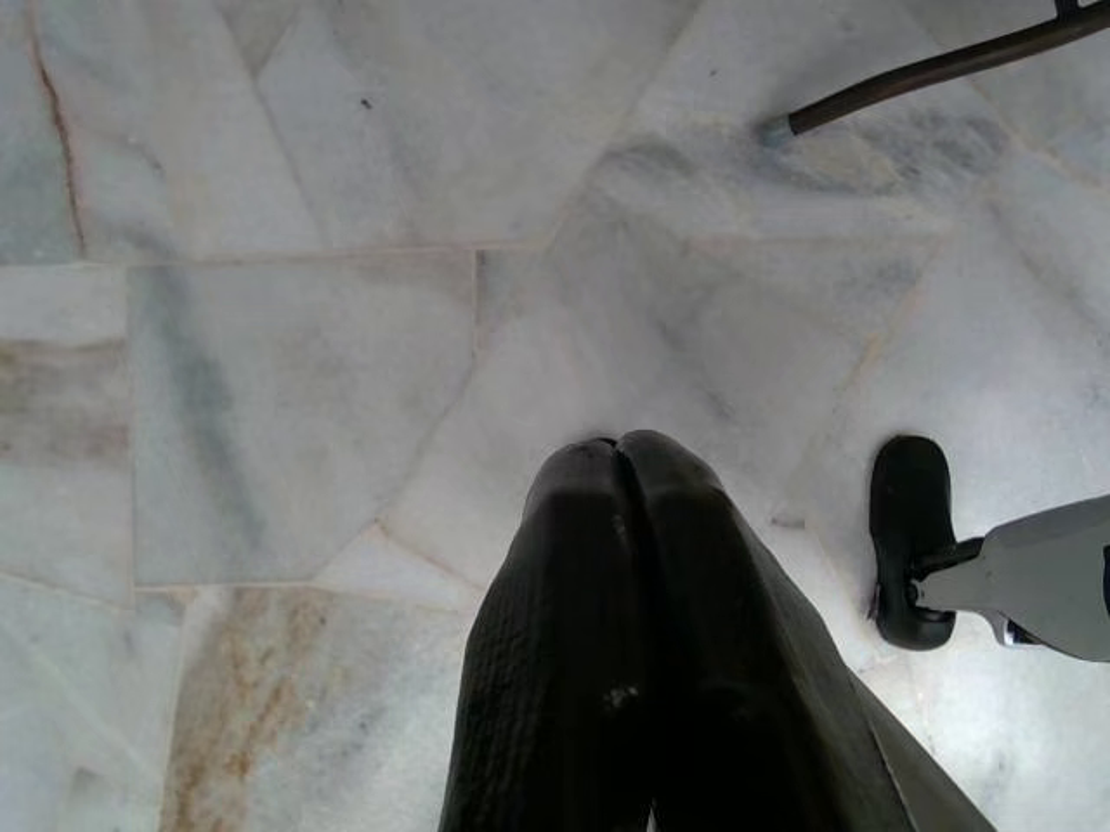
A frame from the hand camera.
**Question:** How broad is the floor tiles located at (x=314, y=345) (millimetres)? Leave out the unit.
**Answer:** 304

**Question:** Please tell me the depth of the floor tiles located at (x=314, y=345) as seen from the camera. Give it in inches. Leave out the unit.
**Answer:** 27.3

